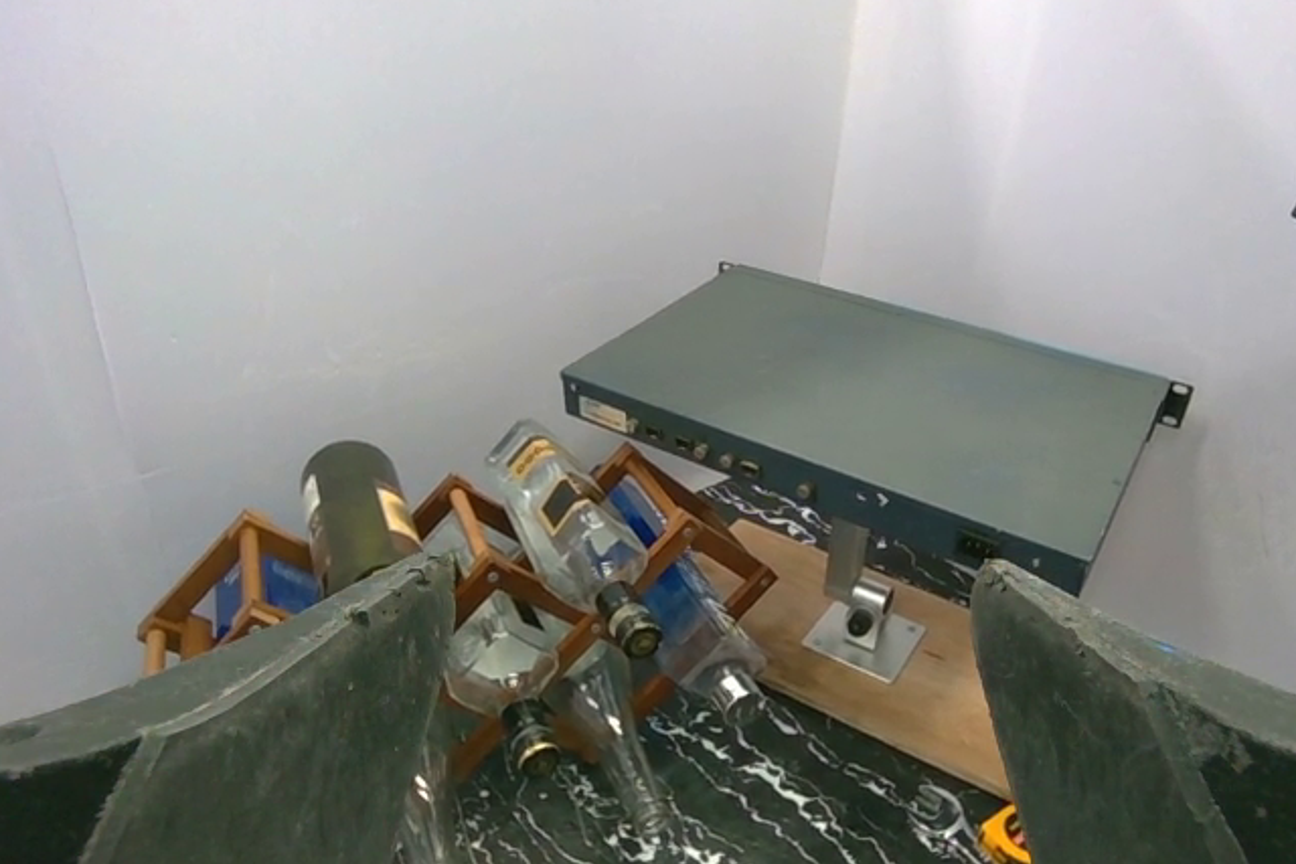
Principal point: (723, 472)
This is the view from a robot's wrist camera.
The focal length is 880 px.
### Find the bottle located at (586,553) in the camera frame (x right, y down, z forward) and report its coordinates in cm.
(-9.9, 5.9, 63.1)

